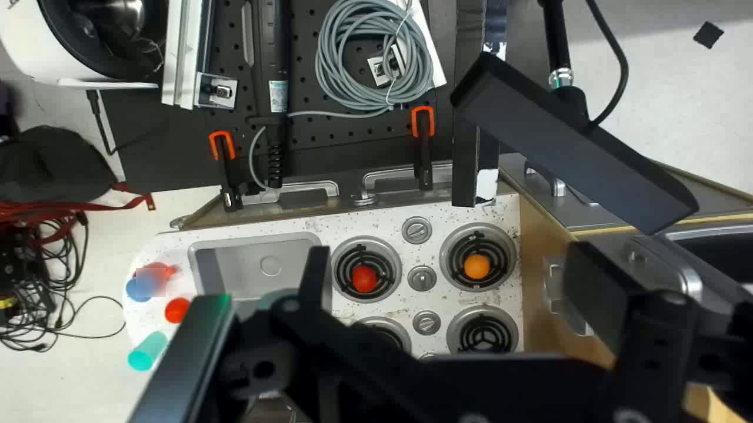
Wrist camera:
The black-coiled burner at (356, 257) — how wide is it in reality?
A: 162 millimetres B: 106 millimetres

B

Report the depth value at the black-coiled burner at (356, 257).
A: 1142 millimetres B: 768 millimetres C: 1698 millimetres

B

